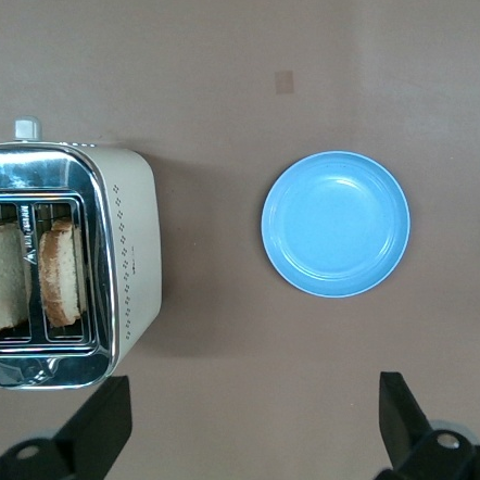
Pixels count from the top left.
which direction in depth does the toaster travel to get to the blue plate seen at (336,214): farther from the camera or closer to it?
farther
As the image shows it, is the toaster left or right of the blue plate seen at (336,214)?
left
